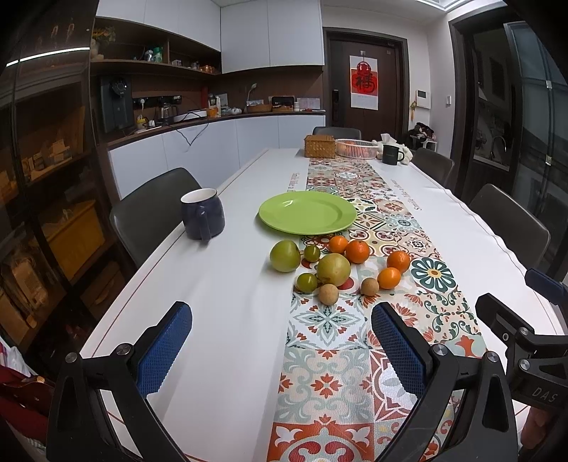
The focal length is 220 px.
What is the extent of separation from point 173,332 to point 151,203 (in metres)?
0.51

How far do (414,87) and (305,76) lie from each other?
4.054ft

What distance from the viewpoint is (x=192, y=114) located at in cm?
122.0

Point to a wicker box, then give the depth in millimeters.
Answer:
(319, 145), 1009 millimeters

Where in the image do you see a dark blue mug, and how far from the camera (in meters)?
(202, 214), 0.380 meters

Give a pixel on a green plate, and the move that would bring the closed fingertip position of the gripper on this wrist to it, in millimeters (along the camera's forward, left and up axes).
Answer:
(307,212), offset (376, -62, 103)

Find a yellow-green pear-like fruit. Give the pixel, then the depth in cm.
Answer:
(333,268), 28.6 cm

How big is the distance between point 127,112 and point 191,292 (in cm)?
142.6

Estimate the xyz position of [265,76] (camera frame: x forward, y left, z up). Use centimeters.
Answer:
(186.9, 17.6, 177.8)

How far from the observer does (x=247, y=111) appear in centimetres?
200.9

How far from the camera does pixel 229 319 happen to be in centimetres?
26.9

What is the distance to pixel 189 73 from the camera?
1406 mm

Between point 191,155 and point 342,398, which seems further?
point 191,155

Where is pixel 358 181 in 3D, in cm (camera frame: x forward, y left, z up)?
(71.1, -26.7, 20.9)

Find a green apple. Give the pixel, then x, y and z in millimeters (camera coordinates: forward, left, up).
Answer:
[284, 255], at (318, -5, -21)

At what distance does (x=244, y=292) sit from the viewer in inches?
12.21

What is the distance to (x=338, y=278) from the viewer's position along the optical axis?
0.29 m

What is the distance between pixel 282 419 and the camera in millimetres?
159

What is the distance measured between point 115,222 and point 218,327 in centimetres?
32.9

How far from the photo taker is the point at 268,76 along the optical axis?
6.107 ft

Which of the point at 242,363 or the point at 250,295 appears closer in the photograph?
the point at 242,363

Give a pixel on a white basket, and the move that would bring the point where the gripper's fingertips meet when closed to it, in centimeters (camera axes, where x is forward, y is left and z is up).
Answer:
(356, 147), offset (87.9, -39.0, 52.0)

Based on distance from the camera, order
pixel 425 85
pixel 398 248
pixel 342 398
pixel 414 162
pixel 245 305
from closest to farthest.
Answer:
1. pixel 342 398
2. pixel 245 305
3. pixel 398 248
4. pixel 414 162
5. pixel 425 85
